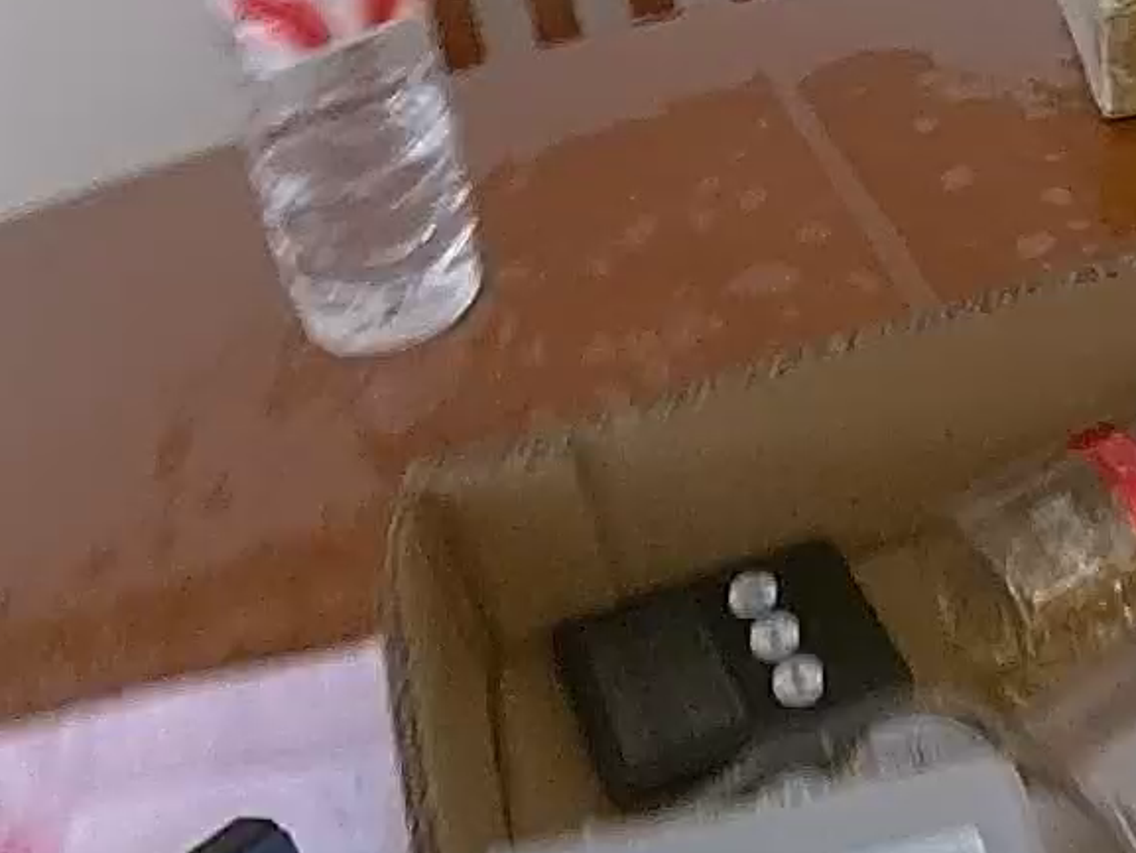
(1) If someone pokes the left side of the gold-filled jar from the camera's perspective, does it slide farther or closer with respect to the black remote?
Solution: farther
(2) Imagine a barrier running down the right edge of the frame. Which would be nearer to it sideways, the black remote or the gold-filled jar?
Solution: the gold-filled jar
